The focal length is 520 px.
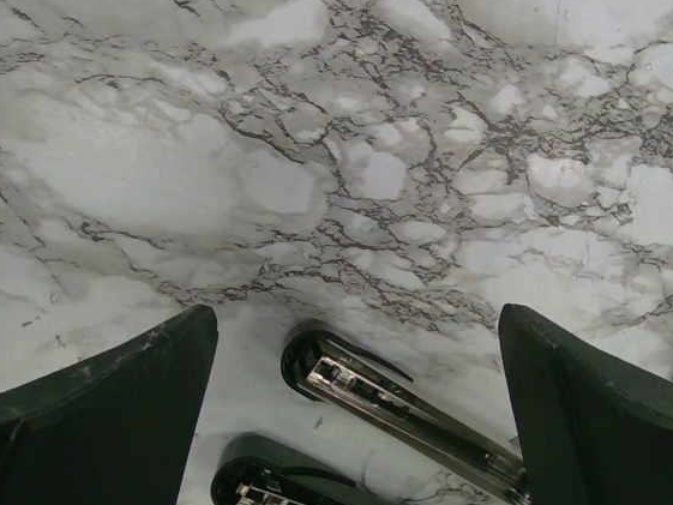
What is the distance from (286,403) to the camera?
9.43 inches

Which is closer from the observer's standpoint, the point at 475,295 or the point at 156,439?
the point at 156,439

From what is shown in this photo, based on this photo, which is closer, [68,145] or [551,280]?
[68,145]

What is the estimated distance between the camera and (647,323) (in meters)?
0.270

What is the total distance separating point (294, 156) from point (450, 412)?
14.6 centimetres

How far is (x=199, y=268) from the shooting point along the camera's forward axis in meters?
0.221

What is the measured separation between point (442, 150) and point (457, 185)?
0.018m

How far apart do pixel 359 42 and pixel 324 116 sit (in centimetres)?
3.4

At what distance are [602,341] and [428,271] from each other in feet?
0.361

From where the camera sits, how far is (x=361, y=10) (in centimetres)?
21.3

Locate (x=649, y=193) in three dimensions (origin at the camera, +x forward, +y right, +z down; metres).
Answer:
(0.255, 0.163, -0.031)

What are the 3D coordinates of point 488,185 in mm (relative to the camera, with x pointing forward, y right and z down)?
(238, 72, -31)

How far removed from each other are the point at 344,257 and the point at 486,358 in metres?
0.090

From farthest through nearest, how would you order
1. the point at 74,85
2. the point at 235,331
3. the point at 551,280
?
the point at 551,280 > the point at 235,331 > the point at 74,85

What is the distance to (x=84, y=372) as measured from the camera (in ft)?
0.319

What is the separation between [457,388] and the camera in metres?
0.255

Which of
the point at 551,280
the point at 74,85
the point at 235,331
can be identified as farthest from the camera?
the point at 551,280

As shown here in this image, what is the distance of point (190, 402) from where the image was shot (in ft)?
0.430

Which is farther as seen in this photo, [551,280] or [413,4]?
[551,280]

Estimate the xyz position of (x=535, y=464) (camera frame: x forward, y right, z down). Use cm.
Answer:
(11.4, 4.5, 4.8)

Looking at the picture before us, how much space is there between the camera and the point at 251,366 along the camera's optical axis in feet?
0.765

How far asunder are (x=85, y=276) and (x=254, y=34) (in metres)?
0.117

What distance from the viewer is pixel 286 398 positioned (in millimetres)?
239
